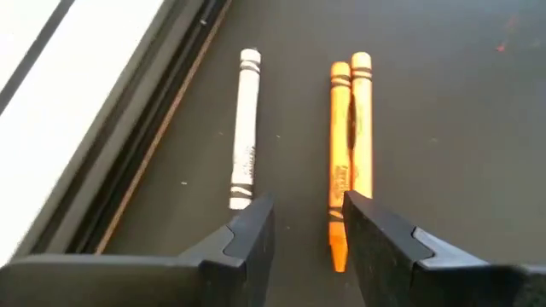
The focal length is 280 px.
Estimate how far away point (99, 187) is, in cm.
11.5
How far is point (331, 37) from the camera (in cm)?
14.2
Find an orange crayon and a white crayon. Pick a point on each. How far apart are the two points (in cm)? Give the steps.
Orange crayon: at (339, 92), depth ≈ 12.6 cm
White crayon: at (251, 58), depth ≈ 13.4 cm
Gap across the image ≈ 4.5 cm
Depth gap = 13.4 − 12.6 = 0.8 cm
Straight-line distance = √(gap across the image² + depth gap²) = √(4.5² + 0.8²) = 4.6 cm
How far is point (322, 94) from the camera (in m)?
0.134
